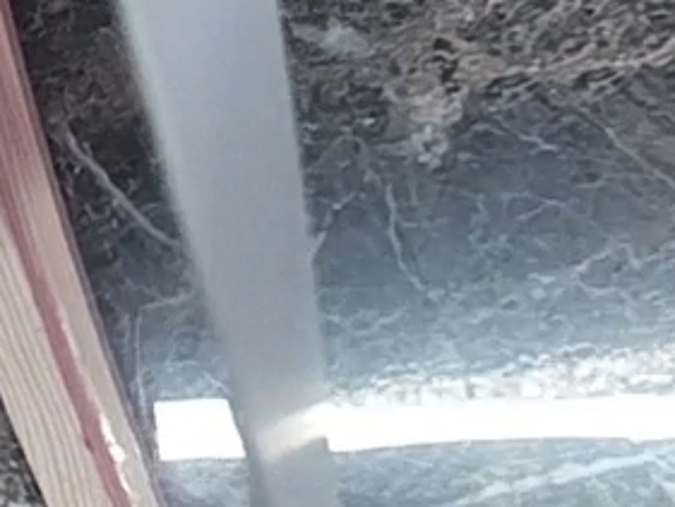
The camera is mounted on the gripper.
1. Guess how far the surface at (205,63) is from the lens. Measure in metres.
I'd estimate 0.158 m.
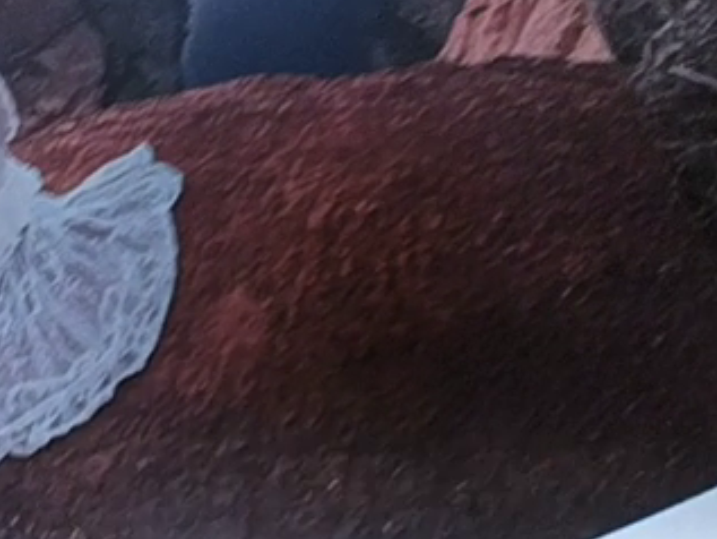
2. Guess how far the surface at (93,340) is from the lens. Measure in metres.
I'd estimate 0.168 m.
